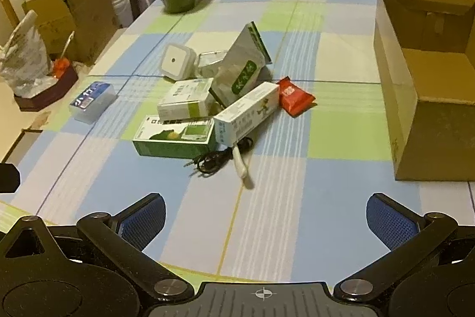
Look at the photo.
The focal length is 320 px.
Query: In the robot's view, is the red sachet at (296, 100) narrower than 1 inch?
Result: No
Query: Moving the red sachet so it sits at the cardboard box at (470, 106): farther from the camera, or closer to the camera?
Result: closer
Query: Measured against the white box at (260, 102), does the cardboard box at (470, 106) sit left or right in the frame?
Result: right
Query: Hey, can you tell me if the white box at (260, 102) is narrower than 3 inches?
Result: Yes
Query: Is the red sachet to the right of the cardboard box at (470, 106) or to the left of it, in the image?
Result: left
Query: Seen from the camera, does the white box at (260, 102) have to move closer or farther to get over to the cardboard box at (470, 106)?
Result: closer
